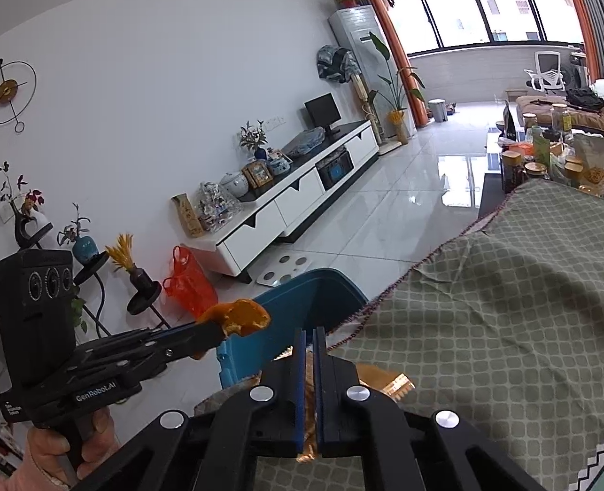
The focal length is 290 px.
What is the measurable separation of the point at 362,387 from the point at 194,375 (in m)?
1.481

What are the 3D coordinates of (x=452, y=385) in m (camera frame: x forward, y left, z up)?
(0.146, -0.093, -0.085)

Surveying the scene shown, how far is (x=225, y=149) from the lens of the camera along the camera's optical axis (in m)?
1.905

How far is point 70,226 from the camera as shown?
1.077m

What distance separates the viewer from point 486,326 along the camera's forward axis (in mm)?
174

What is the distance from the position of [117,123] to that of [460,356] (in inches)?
73.13

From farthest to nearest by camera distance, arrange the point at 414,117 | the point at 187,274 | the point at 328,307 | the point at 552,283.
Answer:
1. the point at 414,117
2. the point at 187,274
3. the point at 328,307
4. the point at 552,283

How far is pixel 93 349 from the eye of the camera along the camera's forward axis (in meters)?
0.165

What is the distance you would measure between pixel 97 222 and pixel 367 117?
270.8 cm

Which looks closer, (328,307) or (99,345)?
(99,345)

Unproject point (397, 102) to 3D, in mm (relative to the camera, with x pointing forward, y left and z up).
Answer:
(2852, -1060, 1627)

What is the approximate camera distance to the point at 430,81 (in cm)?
370.7

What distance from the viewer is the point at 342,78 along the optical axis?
2.684 meters

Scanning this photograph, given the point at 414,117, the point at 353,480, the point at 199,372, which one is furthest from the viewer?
the point at 414,117

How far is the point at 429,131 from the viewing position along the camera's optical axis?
2.970 metres

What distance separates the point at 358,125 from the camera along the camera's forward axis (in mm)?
2556

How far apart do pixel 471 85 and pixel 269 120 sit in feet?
11.014

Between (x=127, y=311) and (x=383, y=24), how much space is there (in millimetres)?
3780

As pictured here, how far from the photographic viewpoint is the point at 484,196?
90.2 centimetres

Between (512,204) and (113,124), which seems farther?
(113,124)

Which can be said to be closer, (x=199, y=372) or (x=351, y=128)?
(x=199, y=372)

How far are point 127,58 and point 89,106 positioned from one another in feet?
1.362

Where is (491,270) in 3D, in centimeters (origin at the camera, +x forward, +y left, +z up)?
(19.9, -15.6, -1.9)
